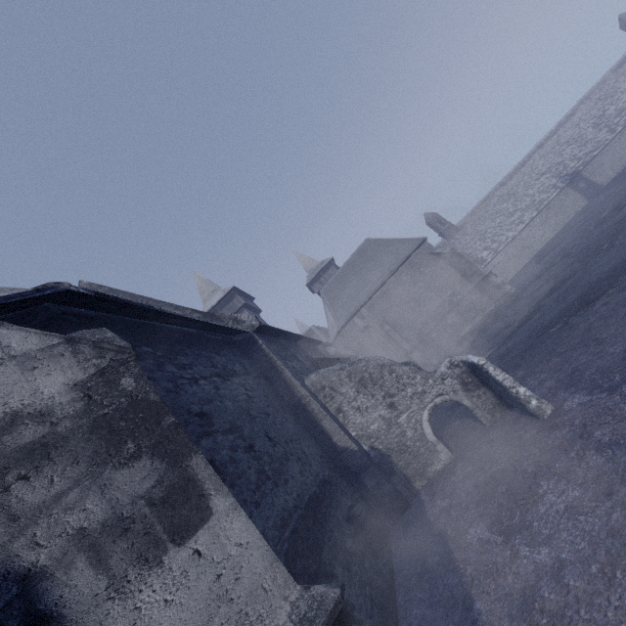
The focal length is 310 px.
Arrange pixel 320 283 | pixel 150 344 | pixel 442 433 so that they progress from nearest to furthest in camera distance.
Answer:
pixel 150 344, pixel 442 433, pixel 320 283

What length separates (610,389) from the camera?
584 cm

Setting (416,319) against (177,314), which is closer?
(177,314)

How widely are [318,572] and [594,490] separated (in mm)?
4124

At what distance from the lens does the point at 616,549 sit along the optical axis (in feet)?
11.6

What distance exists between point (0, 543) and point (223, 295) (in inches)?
919

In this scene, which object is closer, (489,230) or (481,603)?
(481,603)

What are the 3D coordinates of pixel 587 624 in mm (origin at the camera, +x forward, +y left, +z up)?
(3199, -2804, -3184)

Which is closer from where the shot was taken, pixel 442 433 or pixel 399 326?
pixel 442 433

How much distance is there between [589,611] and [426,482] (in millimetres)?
6100

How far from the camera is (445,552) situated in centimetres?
592

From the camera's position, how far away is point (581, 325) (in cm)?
923

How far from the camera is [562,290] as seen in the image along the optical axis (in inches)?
540

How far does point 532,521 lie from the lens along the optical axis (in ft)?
15.8

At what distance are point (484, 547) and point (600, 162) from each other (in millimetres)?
44094

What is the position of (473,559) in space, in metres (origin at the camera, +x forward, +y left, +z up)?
(5.17, -2.66, -4.08)

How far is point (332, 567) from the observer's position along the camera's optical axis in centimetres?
506

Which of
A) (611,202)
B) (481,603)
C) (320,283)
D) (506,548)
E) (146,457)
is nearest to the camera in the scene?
(146,457)

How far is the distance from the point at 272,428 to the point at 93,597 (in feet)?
18.7

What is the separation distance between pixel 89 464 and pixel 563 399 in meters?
8.48

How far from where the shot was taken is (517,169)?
4078 centimetres

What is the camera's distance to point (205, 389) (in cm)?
642

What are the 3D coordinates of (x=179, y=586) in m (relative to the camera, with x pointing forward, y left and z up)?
(2.01, 0.86, -1.75)
